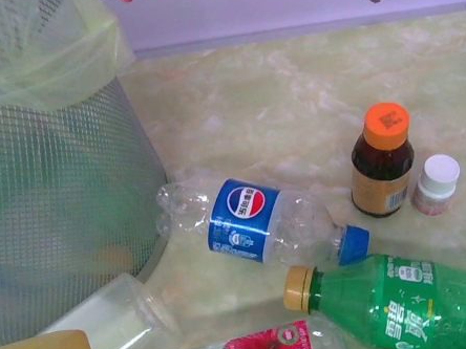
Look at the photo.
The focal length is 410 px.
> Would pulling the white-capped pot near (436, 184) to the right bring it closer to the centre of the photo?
no
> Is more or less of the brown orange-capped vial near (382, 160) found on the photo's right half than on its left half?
more
